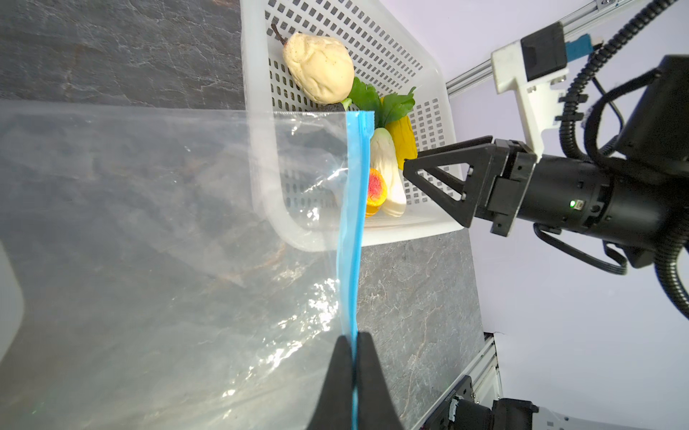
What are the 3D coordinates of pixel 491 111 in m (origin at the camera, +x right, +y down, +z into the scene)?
(0.418, -0.274, 0.712)

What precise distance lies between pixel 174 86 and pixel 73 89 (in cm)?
6.5

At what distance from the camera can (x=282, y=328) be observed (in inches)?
9.99

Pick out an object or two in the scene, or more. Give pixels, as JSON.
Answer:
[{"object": "blue zipper", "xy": [352, 223]}]

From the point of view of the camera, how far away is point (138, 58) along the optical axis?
0.201 metres

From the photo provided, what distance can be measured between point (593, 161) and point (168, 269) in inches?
13.83

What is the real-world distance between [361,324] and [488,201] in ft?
0.744

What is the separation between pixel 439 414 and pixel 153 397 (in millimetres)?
441

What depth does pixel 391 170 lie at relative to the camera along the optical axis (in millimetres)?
360

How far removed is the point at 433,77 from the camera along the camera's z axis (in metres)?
0.410

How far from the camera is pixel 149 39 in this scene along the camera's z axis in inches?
8.24

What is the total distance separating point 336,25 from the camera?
307 millimetres

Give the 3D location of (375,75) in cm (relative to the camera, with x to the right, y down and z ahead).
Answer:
(4.3, -20.8, 39.4)

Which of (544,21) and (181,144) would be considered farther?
(544,21)

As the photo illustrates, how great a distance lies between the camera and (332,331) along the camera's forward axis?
0.297m

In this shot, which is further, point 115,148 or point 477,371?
point 477,371

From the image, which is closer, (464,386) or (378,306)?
(378,306)

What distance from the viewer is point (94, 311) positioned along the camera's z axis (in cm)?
16.2
